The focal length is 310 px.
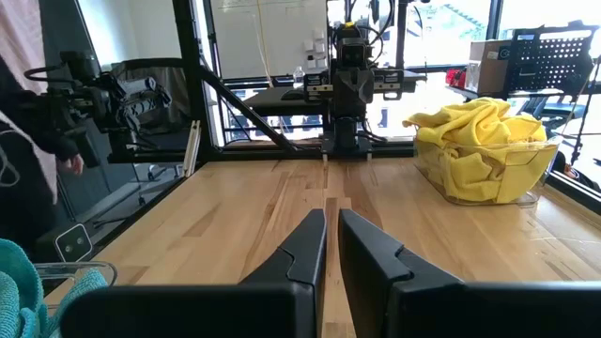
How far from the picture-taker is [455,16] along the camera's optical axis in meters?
3.284

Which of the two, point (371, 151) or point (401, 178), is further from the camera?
point (371, 151)

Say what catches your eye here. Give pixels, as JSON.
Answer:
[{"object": "clear basket", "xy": [488, 178]}]

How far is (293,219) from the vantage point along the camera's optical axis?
492 mm

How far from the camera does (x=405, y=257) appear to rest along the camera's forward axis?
6.9cm

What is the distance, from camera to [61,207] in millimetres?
2196

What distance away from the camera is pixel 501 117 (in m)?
0.531

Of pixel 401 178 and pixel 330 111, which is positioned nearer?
pixel 401 178

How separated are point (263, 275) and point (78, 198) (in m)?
2.890

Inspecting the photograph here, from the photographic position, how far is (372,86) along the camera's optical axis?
0.548 metres

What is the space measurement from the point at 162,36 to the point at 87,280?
3.302 meters

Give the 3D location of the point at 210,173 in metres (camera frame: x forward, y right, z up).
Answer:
(0.712, -0.224, -0.008)

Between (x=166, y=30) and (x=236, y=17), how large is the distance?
73.3cm

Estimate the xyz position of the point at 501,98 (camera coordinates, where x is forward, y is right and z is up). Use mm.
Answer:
(2178, 1406, 516)

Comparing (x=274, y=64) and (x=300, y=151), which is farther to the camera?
(x=274, y=64)

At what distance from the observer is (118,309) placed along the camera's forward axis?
0.114ft

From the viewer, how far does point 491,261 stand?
367 millimetres

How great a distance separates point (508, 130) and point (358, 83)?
0.254m
